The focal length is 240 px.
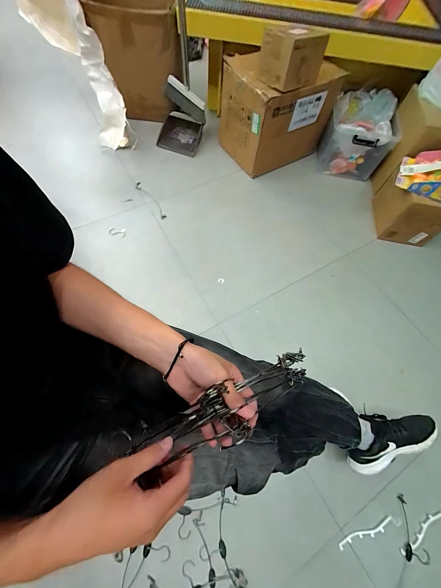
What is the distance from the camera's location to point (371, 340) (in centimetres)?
104.6

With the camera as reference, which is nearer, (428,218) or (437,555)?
(437,555)

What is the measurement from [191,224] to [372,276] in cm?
103.8

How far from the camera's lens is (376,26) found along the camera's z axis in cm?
129.4

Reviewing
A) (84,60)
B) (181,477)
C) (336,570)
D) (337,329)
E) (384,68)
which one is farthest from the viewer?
(384,68)

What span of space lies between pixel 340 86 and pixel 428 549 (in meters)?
1.938

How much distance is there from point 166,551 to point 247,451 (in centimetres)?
53.4

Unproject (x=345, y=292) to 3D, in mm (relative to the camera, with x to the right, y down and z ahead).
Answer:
(603, -8, 1138)

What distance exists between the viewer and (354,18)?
4.129ft

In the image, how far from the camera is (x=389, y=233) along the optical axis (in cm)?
121.9

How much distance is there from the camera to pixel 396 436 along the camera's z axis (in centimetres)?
71.6

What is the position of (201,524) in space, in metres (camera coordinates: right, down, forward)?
(-0.059, 0.709, 0.726)

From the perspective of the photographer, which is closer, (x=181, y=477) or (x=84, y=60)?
(x=181, y=477)

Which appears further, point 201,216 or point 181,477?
point 201,216

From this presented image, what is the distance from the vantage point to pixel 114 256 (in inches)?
42.35

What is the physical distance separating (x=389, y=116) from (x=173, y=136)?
4.180 ft

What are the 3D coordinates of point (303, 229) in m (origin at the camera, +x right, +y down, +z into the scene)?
(0.480, -0.374, 1.370)

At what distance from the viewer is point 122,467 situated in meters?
0.253

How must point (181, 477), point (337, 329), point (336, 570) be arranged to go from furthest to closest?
1. point (337, 329)
2. point (336, 570)
3. point (181, 477)

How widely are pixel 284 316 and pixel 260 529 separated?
2.343 feet

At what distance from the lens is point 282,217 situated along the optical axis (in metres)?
1.393

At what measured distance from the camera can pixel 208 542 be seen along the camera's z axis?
70.9 cm

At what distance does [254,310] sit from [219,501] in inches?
26.39
